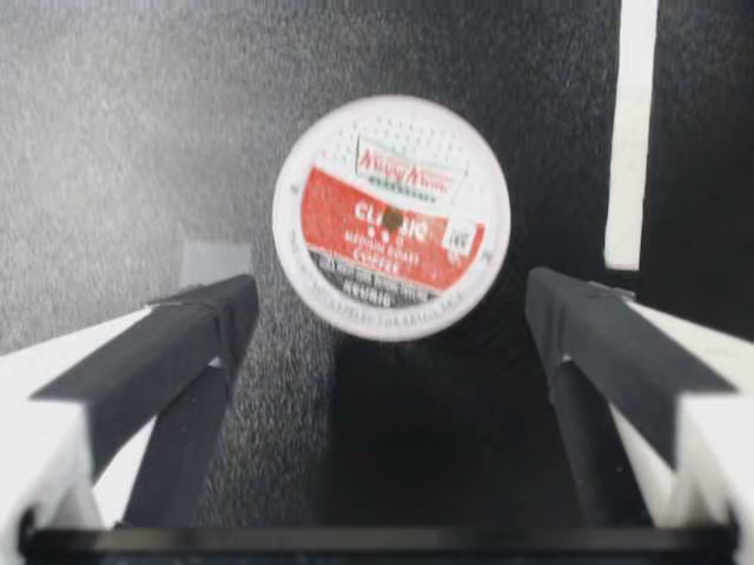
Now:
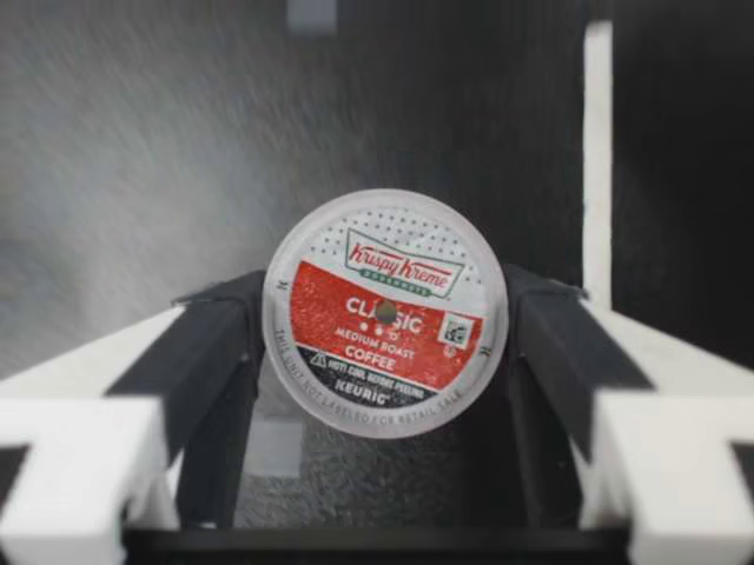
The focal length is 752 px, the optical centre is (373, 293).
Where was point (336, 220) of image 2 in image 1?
moved
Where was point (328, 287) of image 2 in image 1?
moved
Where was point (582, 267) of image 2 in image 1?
[616, 51]
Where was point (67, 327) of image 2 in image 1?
out of view
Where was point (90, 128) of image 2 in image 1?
out of view
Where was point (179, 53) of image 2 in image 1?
out of view
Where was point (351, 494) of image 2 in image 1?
[313, 337]
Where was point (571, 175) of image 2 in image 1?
out of view
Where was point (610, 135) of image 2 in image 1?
out of view
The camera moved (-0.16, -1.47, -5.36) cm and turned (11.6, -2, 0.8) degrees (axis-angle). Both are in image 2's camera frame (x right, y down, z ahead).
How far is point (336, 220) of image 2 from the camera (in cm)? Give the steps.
In image 1: it moved, so can't triangulate
Depth: about 11.8 cm
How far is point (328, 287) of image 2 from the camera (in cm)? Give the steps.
In image 1: it moved, so can't triangulate
Depth: about 11.8 cm
